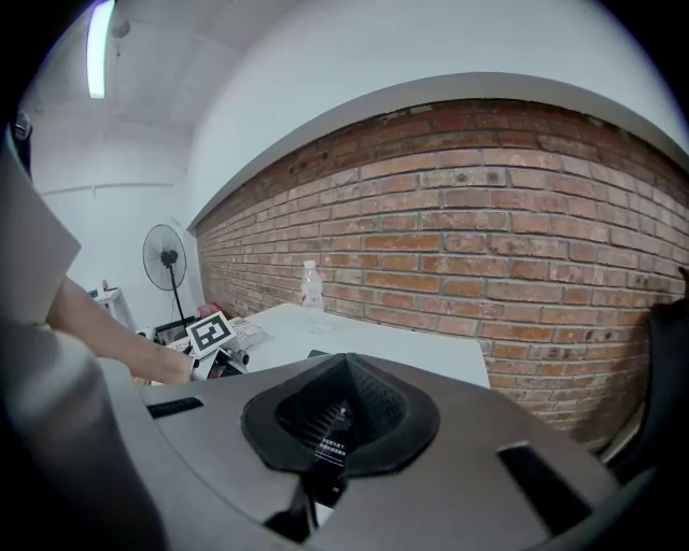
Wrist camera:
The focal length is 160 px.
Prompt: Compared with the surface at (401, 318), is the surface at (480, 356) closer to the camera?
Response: yes

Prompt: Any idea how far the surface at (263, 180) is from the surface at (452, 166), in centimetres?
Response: 89.1cm

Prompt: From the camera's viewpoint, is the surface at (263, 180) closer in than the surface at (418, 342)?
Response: no

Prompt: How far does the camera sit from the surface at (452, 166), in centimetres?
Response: 34.6cm

